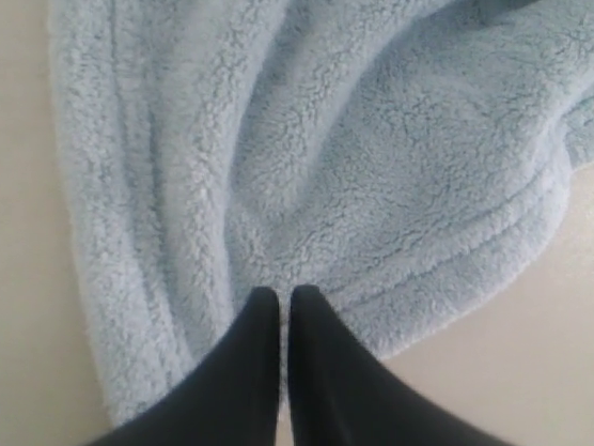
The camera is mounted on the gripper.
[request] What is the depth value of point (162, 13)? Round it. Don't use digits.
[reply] Thirteen centimetres.
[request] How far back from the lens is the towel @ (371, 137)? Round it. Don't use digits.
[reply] Sixteen centimetres.
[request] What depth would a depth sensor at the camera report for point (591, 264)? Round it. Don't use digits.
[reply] Nineteen centimetres.
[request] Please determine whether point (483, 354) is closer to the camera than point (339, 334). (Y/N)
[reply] N.
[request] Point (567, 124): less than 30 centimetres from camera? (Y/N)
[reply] Y.
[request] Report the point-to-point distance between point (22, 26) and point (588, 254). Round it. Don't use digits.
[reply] Nineteen centimetres.
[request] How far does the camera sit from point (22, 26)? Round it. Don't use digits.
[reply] Thirteen centimetres.
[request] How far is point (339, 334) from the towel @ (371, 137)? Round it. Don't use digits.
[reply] Nine centimetres.
